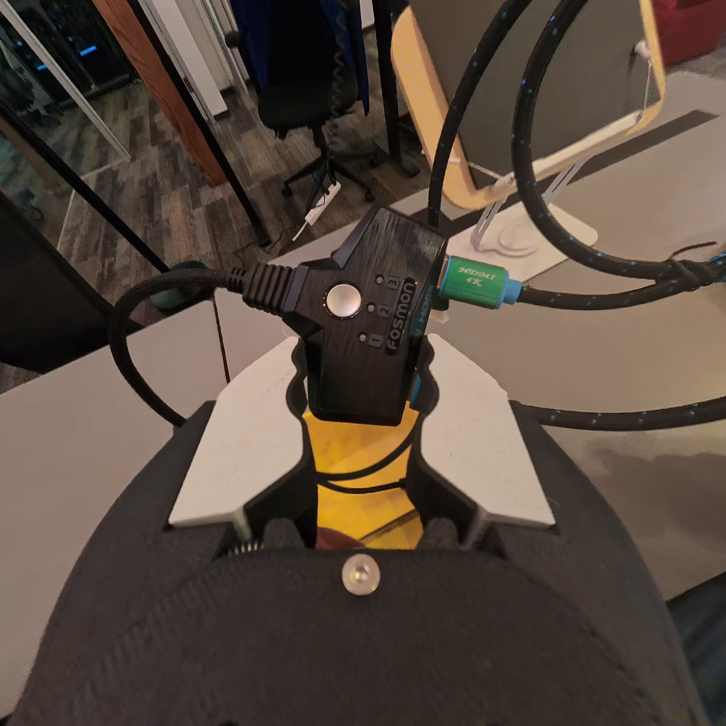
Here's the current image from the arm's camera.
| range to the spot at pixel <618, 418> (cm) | 11.1 |
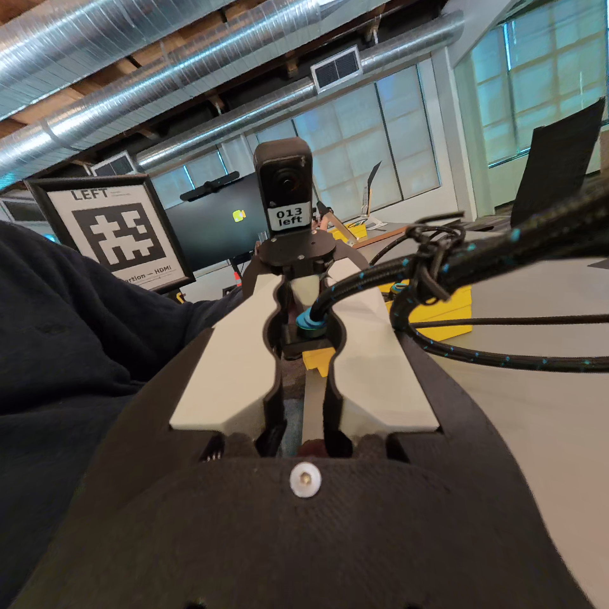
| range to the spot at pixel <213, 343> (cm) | 8.8 |
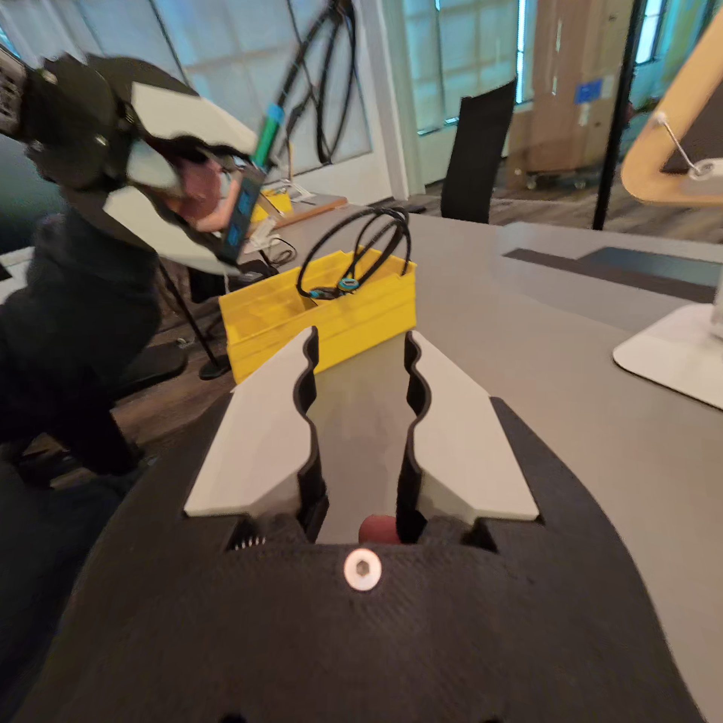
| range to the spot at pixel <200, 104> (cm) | 18.9 |
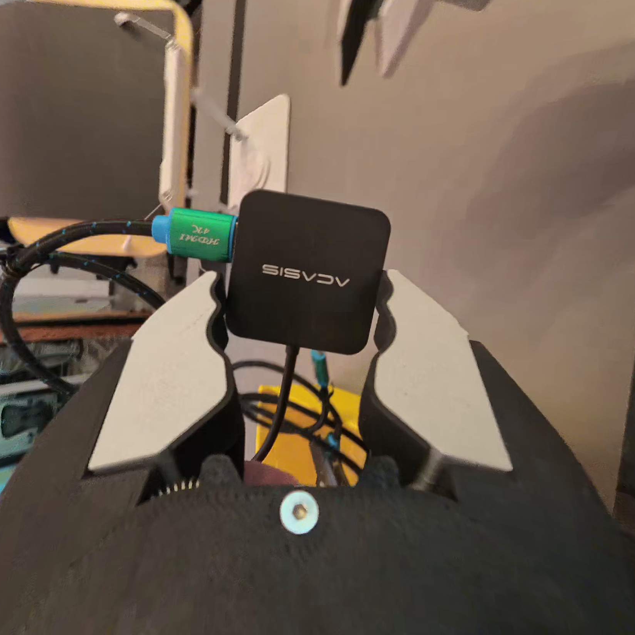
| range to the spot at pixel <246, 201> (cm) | 11.6 |
